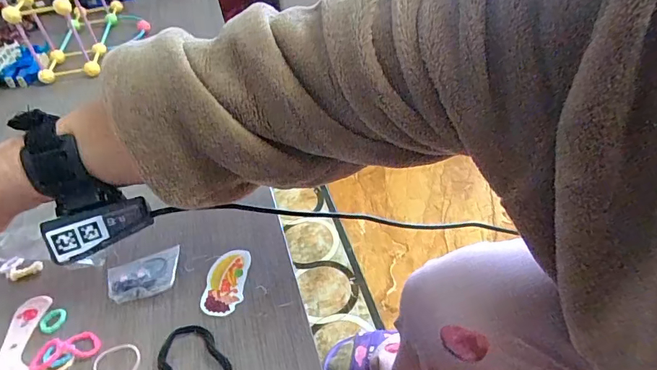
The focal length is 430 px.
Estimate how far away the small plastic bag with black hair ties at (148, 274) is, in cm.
37.1
